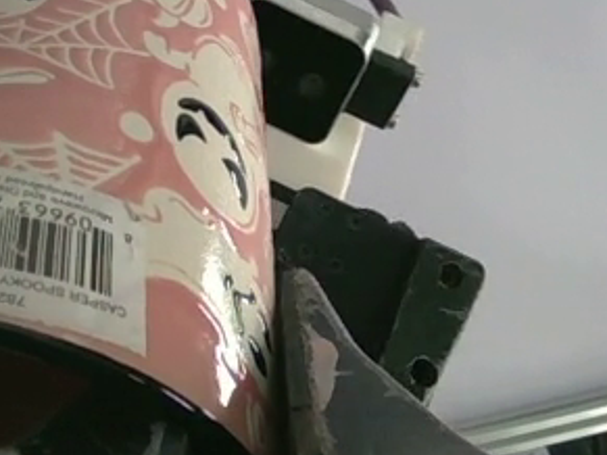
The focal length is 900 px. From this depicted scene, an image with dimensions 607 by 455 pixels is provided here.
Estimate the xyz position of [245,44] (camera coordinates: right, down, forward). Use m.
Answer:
(-0.010, -0.032, 0.154)

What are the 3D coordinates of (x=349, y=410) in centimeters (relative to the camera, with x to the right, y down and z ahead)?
(0.4, 1.8, 9.0)

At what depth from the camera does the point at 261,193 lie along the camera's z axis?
13.1 centimetres

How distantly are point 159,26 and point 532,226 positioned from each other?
77.9 cm

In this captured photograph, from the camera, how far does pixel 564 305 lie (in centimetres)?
90.4

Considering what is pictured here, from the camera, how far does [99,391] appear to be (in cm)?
9.3

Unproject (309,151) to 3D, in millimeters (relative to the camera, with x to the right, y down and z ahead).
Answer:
(2, -25, 295)

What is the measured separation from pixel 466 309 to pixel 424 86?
569 mm

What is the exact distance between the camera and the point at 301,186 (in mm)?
297

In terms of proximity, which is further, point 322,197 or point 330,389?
point 322,197

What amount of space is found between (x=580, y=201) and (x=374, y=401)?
82.1 cm

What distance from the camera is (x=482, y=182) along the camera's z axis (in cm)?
84.6

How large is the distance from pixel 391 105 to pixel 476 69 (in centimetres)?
54.9

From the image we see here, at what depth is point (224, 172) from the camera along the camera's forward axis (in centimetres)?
11.8

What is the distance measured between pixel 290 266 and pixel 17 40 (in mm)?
165

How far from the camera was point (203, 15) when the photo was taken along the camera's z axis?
0.140m

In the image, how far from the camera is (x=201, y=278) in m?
0.102

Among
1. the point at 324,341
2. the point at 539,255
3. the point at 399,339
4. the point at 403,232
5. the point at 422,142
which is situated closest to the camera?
the point at 324,341

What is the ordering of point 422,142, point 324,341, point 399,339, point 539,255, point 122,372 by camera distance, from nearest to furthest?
point 122,372, point 324,341, point 399,339, point 422,142, point 539,255

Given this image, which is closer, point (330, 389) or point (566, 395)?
point (330, 389)

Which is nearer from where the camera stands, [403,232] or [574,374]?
[403,232]

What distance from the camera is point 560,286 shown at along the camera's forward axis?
0.897 m

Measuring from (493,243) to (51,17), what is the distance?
2.562ft
